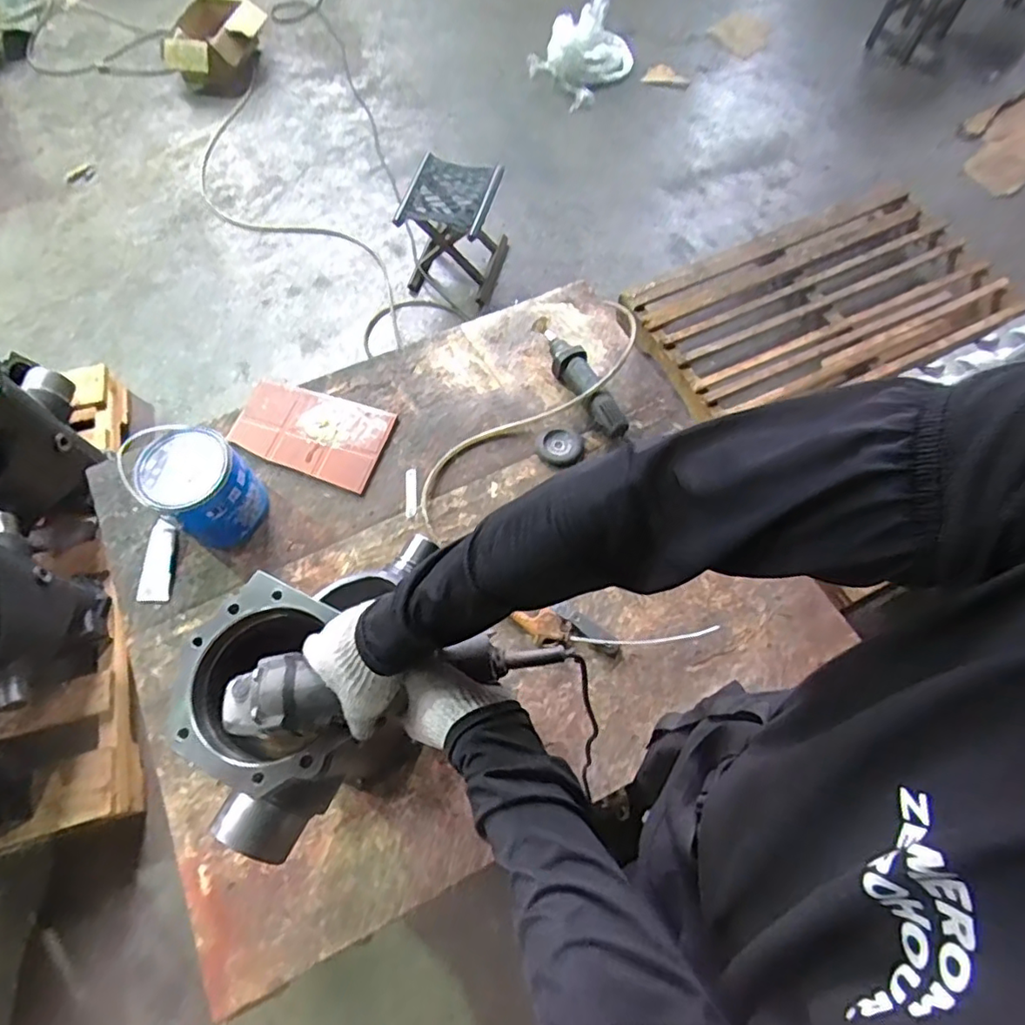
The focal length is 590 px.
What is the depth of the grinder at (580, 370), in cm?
118.3
